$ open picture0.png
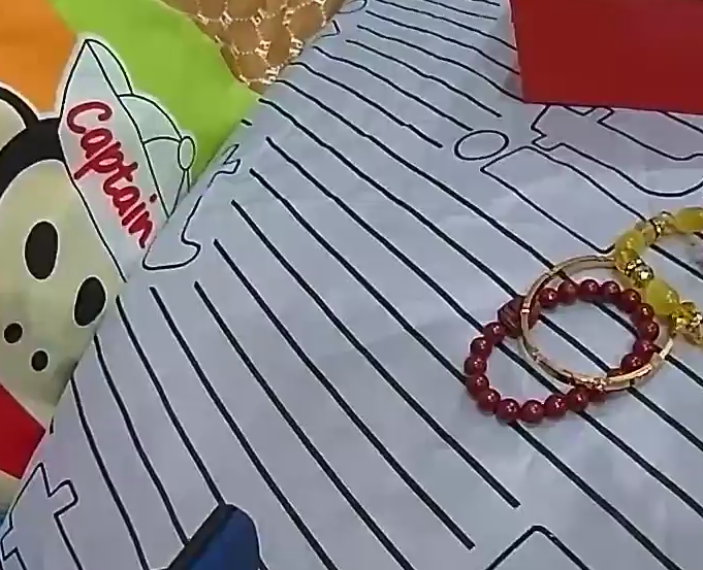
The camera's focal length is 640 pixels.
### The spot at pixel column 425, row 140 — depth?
roughly 12.2in

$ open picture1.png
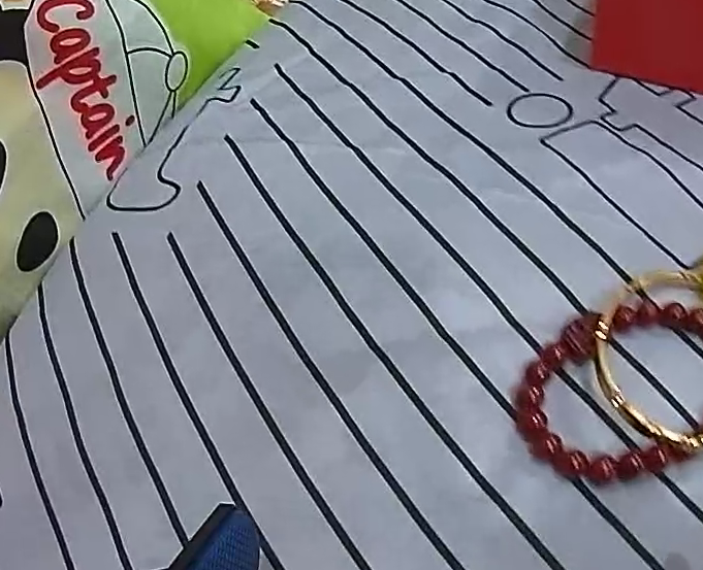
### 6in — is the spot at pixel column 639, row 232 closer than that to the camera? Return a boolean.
false

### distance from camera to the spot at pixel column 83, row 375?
roughly 7.7in

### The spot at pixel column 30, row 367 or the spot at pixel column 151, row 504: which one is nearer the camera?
the spot at pixel column 151, row 504

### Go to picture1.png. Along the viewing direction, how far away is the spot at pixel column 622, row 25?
roughly 9.0in

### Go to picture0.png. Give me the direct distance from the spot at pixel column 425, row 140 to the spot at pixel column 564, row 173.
roughly 3.0in

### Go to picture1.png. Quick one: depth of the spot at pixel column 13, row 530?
roughly 6.5in

